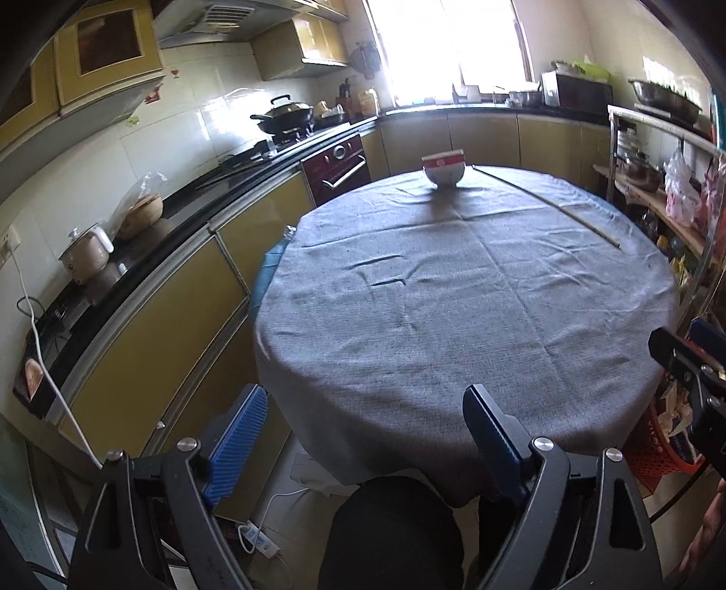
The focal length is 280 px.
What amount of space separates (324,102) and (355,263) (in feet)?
6.070

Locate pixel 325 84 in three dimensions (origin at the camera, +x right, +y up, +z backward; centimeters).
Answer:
(-29.8, 181.9, -166.1)

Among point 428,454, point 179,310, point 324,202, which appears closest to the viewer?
point 428,454

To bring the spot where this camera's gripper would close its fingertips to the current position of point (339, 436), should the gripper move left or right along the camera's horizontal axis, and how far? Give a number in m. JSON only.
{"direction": "left", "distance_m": 0.027}

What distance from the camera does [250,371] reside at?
68.7 centimetres

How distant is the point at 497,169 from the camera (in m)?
0.735

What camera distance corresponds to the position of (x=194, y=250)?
0.509 m

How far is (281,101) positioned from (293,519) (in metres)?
1.755

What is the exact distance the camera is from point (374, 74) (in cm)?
157.4

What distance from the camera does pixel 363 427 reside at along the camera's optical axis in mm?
269

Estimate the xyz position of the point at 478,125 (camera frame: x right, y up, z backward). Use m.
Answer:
(0.678, 1.089, -1.257)

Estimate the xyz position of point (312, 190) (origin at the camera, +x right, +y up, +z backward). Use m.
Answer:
(-0.174, 0.417, -0.886)

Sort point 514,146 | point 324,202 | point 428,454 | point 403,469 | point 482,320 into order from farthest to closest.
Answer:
point 514,146 → point 324,202 → point 482,320 → point 403,469 → point 428,454

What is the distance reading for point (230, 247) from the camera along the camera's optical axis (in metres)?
0.601

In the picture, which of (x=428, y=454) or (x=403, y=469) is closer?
(x=428, y=454)

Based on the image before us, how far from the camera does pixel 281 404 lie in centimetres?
37.6

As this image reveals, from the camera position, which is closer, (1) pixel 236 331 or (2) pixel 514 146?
(1) pixel 236 331

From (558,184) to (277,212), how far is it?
2.707 ft

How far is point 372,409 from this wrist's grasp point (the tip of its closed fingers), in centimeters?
16.1

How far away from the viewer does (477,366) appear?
282 millimetres

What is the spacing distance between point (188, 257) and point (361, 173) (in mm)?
987

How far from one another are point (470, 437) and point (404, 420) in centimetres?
6.8

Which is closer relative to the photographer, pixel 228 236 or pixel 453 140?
pixel 228 236

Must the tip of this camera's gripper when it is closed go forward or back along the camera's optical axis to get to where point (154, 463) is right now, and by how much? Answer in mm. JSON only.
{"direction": "back", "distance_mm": 72}

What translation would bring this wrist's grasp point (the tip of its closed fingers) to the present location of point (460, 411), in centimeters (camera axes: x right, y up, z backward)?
(9.6, -6.3, -11.8)

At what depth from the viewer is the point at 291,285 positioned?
0.484 metres

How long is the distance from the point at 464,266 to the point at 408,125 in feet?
4.786
